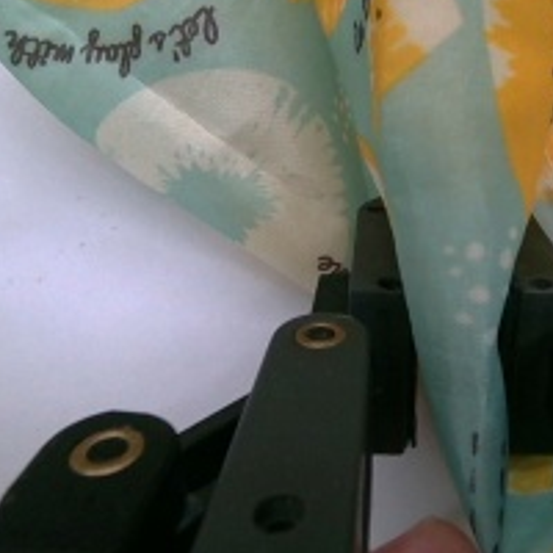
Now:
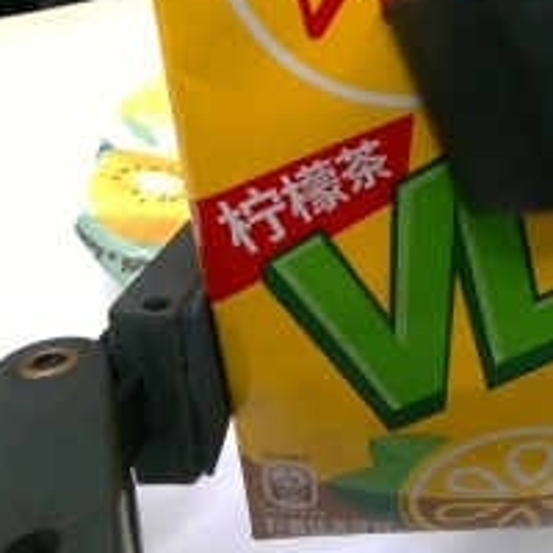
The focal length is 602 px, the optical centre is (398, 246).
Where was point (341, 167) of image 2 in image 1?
out of view
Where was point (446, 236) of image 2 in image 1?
moved
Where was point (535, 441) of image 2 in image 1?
moved
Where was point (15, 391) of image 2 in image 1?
on the gripper
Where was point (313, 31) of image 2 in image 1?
out of view
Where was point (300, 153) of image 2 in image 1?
out of view
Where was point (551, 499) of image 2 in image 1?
moved
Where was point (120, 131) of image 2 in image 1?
out of view
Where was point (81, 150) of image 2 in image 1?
out of view
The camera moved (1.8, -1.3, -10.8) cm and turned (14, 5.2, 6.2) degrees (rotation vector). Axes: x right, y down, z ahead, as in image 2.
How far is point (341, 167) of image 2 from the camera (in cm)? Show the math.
Same point in image 1: out of view, so can't triangulate
Depth by eye ≈ 6.2 cm
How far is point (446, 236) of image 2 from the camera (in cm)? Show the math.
Same point in image 1: it moved, so can't triangulate
Depth by eye ≈ 6.7 cm
